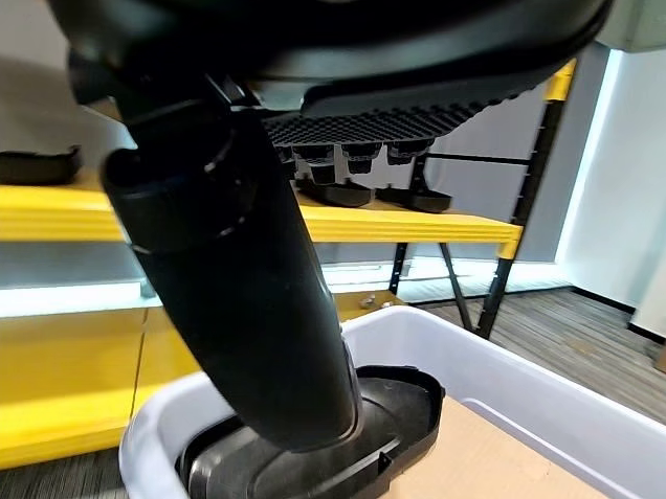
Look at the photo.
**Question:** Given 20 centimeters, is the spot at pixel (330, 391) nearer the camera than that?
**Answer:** Yes.

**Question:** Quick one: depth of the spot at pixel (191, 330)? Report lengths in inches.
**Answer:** 2.8 inches.

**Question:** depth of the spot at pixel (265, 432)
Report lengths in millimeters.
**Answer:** 92 millimeters.

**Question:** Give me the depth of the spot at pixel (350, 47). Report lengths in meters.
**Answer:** 0.050 meters.

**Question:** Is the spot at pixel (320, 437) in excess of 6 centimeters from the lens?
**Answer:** Yes.

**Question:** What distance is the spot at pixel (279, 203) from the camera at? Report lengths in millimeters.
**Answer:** 66 millimeters.

